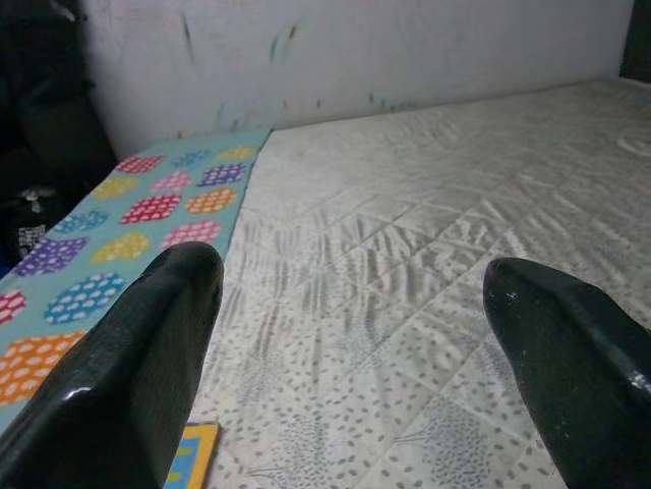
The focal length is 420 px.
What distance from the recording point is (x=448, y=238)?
28.68 inches

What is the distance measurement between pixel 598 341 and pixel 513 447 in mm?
407

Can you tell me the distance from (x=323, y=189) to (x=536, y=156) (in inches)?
20.26

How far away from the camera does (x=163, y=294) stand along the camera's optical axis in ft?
0.240

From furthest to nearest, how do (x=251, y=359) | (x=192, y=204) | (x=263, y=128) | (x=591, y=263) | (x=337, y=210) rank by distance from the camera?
(x=263, y=128), (x=192, y=204), (x=337, y=210), (x=591, y=263), (x=251, y=359)

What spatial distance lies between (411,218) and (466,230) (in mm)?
111

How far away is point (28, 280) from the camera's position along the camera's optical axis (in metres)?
0.833

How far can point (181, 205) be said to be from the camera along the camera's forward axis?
1036 millimetres

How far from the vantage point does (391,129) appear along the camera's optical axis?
130.5cm

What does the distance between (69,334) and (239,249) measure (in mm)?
317

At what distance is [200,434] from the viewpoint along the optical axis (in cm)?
45.8

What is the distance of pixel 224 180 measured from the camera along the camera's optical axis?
1134 millimetres

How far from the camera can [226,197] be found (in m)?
1.040

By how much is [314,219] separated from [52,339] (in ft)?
1.674

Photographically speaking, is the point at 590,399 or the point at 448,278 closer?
the point at 590,399

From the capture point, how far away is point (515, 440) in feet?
1.331

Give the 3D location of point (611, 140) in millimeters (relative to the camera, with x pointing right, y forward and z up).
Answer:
(692, 999, 258)

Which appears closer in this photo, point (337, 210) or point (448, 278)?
point (448, 278)

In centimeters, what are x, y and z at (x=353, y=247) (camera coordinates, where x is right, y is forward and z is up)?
(4.4, 75.2, -0.3)

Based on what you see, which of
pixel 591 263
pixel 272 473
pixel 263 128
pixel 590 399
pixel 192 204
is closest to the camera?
pixel 590 399

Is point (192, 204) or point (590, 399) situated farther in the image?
point (192, 204)

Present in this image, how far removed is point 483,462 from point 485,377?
0.101m

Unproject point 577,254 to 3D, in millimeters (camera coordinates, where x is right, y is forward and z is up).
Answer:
(388, 638, -13)
